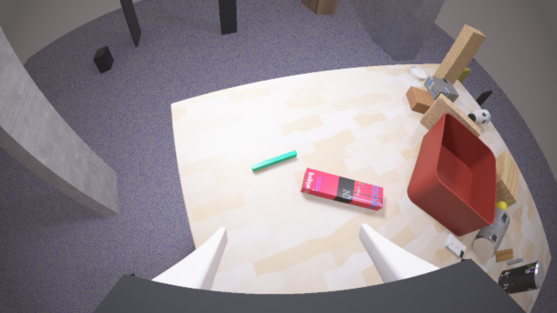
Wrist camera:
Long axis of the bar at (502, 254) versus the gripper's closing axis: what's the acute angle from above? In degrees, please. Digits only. 9
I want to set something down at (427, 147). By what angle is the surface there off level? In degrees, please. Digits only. 90
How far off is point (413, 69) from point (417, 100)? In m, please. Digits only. 0.226
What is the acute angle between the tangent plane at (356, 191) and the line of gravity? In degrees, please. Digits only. 90
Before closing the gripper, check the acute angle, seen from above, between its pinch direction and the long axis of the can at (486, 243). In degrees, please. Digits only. 26
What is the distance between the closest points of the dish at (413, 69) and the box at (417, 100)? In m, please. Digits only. 0.100
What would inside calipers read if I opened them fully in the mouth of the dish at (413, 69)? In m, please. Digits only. 0.065
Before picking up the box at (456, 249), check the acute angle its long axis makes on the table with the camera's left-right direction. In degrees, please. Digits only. 39
